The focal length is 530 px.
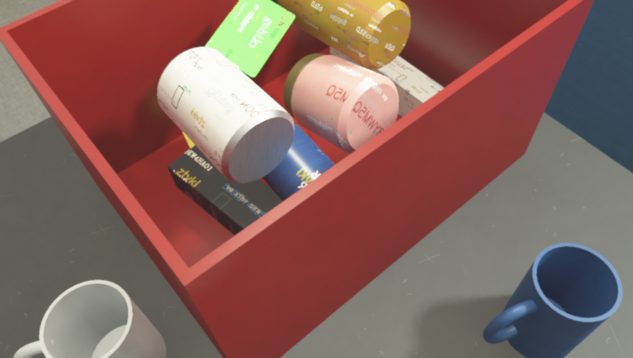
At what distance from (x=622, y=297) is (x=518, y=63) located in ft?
0.857

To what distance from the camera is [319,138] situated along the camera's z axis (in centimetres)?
63.7

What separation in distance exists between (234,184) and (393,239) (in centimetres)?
17.7

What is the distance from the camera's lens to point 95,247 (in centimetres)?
56.6

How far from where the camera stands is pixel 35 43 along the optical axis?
0.459 meters

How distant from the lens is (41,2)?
6.363 ft

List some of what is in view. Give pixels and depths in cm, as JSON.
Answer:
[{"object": "card", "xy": [251, 33], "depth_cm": 51.1}, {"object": "mug", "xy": [569, 291], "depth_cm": 47.9}, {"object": "can", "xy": [225, 114], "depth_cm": 41.4}, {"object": "jar", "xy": [340, 100], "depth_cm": 48.5}]

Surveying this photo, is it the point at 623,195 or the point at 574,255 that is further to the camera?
the point at 623,195

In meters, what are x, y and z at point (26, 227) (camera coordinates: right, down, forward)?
(-0.320, 0.054, 0.585)

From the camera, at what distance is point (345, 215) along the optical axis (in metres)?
0.384

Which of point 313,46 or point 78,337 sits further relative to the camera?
point 313,46

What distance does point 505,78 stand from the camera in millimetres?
423

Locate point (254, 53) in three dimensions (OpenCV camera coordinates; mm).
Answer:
(-59, -120, 505)

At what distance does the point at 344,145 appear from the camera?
0.503 m

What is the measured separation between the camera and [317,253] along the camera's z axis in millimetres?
394

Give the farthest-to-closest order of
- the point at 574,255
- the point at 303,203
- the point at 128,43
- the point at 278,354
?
the point at 128,43
the point at 278,354
the point at 574,255
the point at 303,203

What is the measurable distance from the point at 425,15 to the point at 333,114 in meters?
0.203

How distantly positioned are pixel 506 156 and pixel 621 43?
0.413 meters
